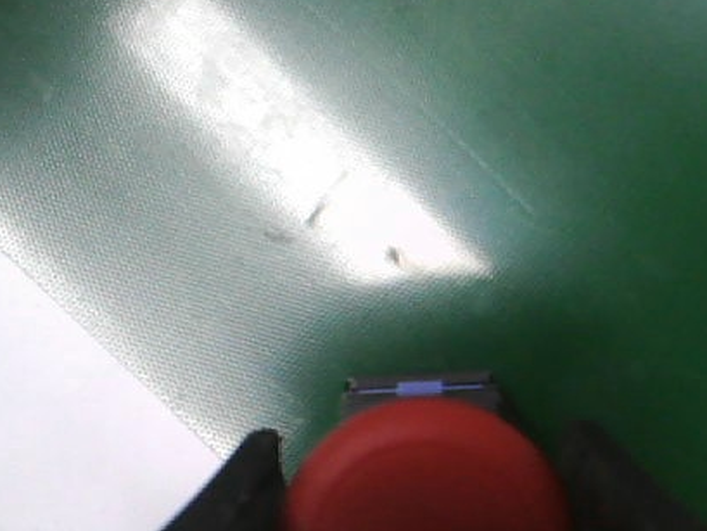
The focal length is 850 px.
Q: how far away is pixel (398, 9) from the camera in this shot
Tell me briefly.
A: About 7.4 inches from the camera.
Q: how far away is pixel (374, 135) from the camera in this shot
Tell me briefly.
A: About 7.3 inches from the camera.
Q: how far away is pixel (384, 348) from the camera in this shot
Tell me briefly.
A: About 7.2 inches from the camera.
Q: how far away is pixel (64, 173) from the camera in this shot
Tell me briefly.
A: About 7.5 inches from the camera.
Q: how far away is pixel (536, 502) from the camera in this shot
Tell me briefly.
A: About 3.8 inches from the camera.
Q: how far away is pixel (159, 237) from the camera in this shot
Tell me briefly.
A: About 7.4 inches from the camera.
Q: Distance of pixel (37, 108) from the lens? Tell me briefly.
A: Approximately 7.6 inches.
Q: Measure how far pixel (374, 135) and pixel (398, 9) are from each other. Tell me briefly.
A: Around 1.1 inches, point to point.
